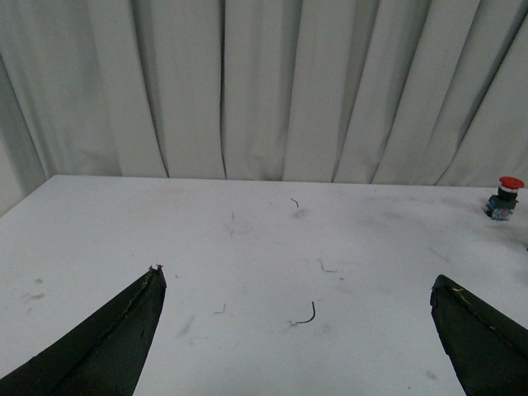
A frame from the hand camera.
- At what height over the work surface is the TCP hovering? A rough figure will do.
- The tips are 26 cm up.
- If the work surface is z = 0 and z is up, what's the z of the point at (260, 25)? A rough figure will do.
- Its height is 30 cm.
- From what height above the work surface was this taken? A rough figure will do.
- The camera is at 33 cm.
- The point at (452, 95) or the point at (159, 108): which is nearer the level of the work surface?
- It's the point at (159, 108).
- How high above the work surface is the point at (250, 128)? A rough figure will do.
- It's 12 cm up.
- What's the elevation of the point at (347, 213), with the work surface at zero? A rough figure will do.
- Its height is 0 cm.
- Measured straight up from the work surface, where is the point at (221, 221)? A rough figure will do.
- It's 0 cm up.
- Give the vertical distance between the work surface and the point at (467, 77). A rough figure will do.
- Its height is 23 cm.
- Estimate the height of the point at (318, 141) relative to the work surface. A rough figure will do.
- Its height is 10 cm.
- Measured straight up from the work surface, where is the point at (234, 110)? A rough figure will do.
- It's 16 cm up.
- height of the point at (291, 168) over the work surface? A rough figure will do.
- It's 4 cm up.
